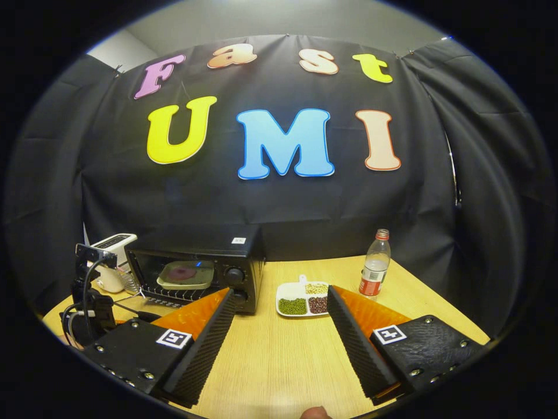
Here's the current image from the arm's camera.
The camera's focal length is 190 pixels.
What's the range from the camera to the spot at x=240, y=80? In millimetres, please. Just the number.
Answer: 614
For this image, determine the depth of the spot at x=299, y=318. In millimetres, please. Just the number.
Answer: 369
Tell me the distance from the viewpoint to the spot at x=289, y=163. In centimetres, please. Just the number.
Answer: 65.5
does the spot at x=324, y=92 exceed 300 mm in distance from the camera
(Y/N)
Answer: Y.
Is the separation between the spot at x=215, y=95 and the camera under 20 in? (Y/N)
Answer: N.
